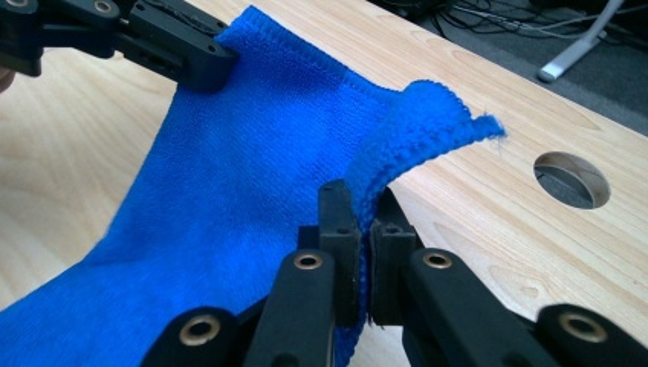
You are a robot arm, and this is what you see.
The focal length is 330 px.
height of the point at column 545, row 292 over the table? 0.0 centimetres
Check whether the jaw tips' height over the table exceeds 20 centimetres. Nope
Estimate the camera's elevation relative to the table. 18.2 centimetres
